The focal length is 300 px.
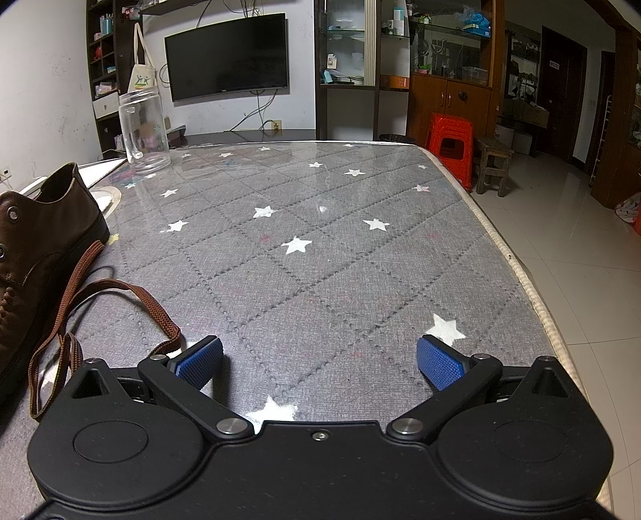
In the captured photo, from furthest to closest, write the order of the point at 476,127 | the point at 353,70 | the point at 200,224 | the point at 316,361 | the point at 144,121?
the point at 476,127, the point at 353,70, the point at 144,121, the point at 200,224, the point at 316,361

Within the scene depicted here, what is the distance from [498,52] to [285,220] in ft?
8.165

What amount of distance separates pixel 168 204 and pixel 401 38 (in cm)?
208.7

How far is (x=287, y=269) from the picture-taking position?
17.9 cm

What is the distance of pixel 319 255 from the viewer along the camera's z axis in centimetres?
19.0

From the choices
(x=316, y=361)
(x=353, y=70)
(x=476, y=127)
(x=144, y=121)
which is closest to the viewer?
(x=316, y=361)

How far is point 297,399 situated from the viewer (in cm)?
11.3

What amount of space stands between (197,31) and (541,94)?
4.146 m

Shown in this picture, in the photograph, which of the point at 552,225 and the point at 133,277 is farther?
the point at 552,225

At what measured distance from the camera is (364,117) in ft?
6.379

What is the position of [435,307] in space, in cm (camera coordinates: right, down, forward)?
(6.1, 2.2, 15.3)

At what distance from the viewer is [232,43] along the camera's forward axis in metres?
1.722

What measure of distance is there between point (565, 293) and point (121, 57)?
3.396 meters

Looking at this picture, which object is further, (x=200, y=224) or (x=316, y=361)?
(x=200, y=224)

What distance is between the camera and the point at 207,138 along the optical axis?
2120 millimetres

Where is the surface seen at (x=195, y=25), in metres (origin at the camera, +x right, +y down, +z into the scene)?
(-1.004, -1.924, 1.629)

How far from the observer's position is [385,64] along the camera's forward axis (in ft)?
5.586

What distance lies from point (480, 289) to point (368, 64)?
6.006ft

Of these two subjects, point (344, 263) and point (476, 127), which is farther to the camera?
point (476, 127)

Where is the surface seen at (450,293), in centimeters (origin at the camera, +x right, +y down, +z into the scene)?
(7.5, 1.5, 16.3)

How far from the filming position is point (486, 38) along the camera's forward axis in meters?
1.522

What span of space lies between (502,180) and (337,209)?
216.4 centimetres

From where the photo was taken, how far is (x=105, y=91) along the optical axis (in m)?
1.730
